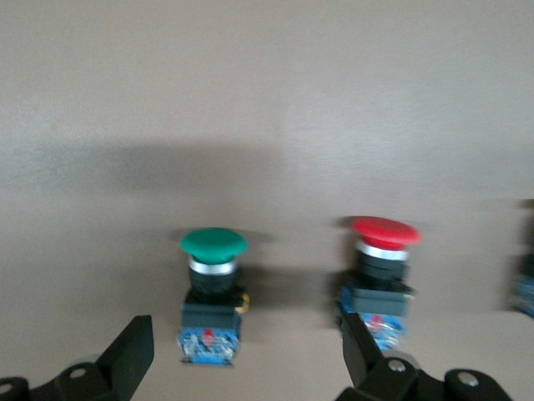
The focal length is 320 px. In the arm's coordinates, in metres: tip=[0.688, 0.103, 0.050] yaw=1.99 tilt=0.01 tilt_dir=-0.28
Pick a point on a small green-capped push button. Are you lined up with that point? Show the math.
Small green-capped push button: pixel (212, 246)
Going straight down, the gripper lands at: (252, 281)
Offset right in the image ≈ -0.022 m
Offset up in the image ≈ 0.033 m
Image right, in the arm's axes = (cos(yaw), sin(yaw)) = (cos(1.99), sin(1.99)) = (-0.407, 0.913)
Image up, in the arm's axes = (-sin(yaw), cos(yaw)) = (-0.913, -0.407)
Move = offset right * image right + offset up * image up = -0.022 * (-0.407, 0.913) + 0.033 * (-0.913, -0.407) = (-0.021, -0.034) m
Target = tip + move = (0.688, 0.103) + (-0.021, -0.034) = (0.667, 0.069) m
Length of the move = sqrt((-0.021)^2 + (-0.034)^2) = 0.040 m
Lined up (within 0.02 m)? 0.040 >= 0.02, so no
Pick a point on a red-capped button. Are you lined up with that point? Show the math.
Red-capped button: pixel (388, 234)
Going straight down, the gripper lands at: (252, 281)
Offset right in the image ≈ 0.078 m
Offset up in the image ≈ 0.038 m
Image right, in the arm's axes = (cos(yaw), sin(yaw)) = (cos(1.99), sin(1.99)) = (-0.407, 0.913)
Image up, in the arm's axes = (-sin(yaw), cos(yaw)) = (-0.913, -0.407)
Move = offset right * image right + offset up * image up = 0.078 * (-0.407, 0.913) + 0.038 * (-0.913, -0.407) = (-0.066, 0.056) m
Target = tip + move = (0.688, 0.103) + (-0.066, 0.056) = (0.622, 0.159) m
Length of the move = sqrt((-0.066)^2 + 0.056^2) = 0.087 m
Lined up (within 0.02 m)? 0.087 >= 0.02, so no
